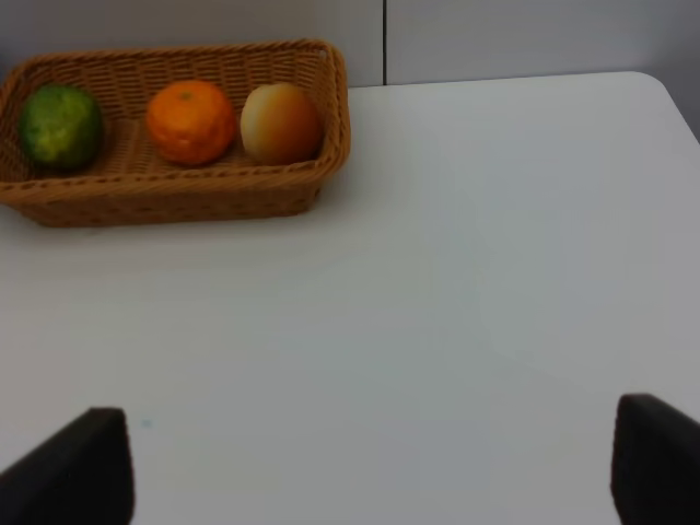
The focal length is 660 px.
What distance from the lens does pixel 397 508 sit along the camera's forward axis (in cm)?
37.9

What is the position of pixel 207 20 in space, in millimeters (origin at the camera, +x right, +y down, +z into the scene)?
(-129, -226, 609)

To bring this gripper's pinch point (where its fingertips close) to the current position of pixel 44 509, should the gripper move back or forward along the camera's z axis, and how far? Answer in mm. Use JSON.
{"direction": "back", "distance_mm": 30}

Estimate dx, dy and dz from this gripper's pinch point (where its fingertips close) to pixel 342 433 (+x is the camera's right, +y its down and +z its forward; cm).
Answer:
(-0.8, 7.3, 29.3)

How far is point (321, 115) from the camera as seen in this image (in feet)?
1.890

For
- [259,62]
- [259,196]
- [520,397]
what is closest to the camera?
[520,397]

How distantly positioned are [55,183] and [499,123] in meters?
0.386

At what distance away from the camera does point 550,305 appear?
1.543 ft

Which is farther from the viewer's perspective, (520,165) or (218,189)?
(520,165)

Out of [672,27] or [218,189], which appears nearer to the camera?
[218,189]

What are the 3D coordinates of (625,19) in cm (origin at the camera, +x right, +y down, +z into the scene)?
(25.8, -23.2, 62.1)

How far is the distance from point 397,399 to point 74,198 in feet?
0.903

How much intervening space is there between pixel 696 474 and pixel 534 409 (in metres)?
0.336

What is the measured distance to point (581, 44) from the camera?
640 millimetres

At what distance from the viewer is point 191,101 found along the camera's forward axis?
540 mm

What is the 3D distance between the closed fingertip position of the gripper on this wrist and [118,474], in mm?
45

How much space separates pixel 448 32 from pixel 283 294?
1.021 feet

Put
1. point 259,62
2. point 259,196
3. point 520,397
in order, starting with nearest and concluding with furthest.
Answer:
point 520,397
point 259,196
point 259,62

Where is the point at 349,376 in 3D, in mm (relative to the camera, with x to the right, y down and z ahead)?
(1, 73, 441)

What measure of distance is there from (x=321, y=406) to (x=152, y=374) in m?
0.120

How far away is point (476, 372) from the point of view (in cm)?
43.6

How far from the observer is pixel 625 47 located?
64.5 cm

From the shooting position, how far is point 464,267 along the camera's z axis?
0.500 m

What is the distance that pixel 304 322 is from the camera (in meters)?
0.474

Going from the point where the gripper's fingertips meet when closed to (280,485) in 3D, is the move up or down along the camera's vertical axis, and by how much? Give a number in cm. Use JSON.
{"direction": "down", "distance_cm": 9.8}

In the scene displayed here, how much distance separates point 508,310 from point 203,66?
35.1 cm

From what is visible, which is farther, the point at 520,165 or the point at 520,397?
the point at 520,165
